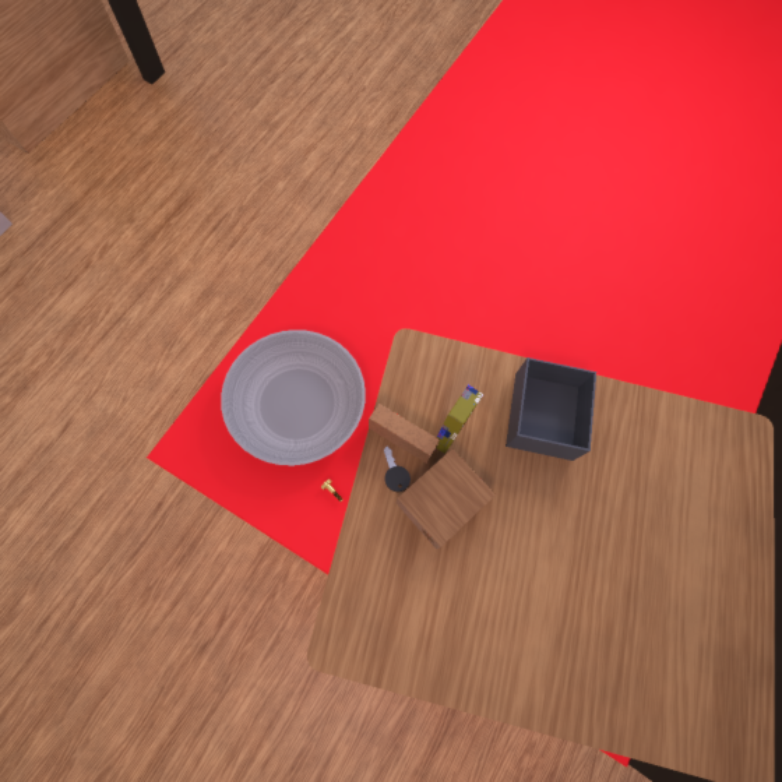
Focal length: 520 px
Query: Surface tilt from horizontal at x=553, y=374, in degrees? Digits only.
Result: 89
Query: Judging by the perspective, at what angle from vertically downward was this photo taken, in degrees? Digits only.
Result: 20
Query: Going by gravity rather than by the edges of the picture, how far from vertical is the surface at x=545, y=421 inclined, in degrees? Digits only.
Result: 90
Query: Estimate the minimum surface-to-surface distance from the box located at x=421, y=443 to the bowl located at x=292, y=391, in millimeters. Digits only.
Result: 8
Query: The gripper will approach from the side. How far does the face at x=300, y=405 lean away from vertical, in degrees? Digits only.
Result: 90
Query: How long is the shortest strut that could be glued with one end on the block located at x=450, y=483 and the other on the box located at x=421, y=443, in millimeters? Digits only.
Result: 9
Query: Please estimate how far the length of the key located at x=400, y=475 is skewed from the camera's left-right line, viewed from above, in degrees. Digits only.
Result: 52
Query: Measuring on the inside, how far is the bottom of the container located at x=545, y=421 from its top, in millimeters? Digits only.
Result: 44
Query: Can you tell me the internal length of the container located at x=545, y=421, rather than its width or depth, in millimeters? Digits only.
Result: 82
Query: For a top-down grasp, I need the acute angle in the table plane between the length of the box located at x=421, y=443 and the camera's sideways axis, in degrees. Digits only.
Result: 32
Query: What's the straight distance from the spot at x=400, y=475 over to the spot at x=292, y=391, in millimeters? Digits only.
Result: 147
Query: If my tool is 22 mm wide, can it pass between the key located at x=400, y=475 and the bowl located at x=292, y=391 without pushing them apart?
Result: Yes
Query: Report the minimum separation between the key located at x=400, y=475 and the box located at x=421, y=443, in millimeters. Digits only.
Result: 6
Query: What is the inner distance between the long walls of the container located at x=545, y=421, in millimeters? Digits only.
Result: 69
